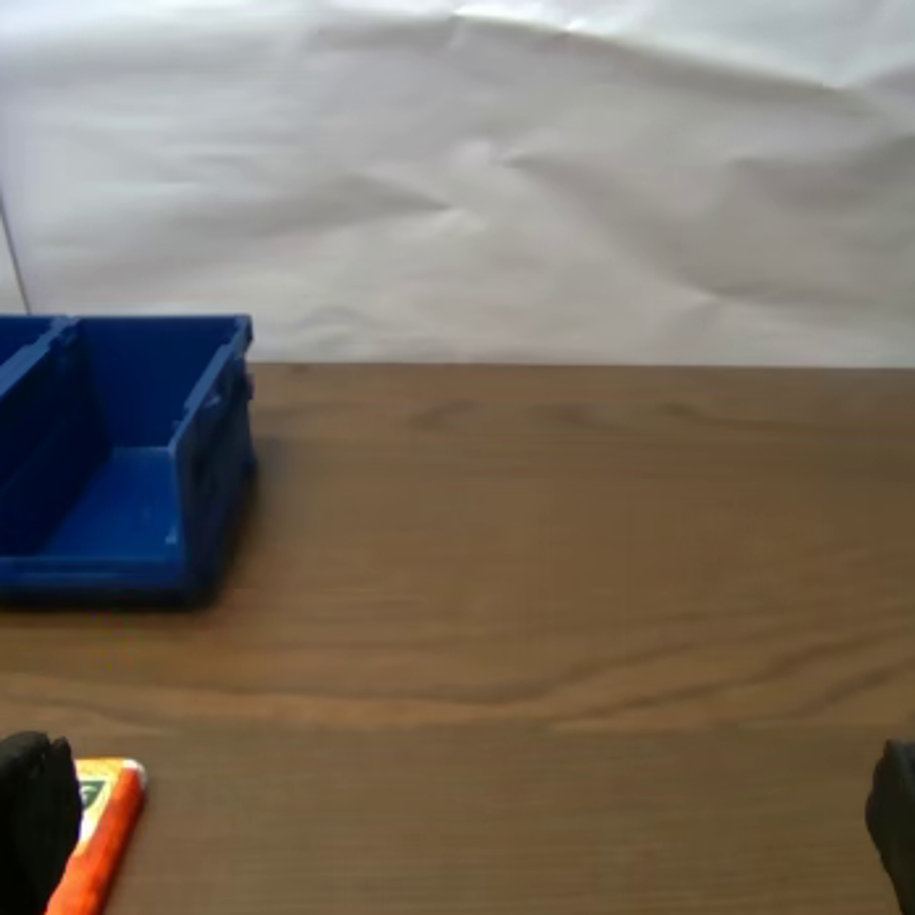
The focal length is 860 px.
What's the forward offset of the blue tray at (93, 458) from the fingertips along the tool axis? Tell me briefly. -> 33.7 centimeters ahead.
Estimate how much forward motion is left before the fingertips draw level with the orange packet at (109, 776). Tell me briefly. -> About 12.3 centimeters, forward only.
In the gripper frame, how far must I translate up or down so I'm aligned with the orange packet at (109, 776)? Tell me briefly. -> 14.1 centimeters down relative to the gripper axis.
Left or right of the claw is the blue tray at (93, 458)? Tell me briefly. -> Left!
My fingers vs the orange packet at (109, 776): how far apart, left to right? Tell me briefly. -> About 12.3 centimeters left, I think.
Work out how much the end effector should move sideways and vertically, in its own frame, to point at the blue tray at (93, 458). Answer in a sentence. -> Move the gripper 21.7 centimeters left and 13.5 centimeters down.
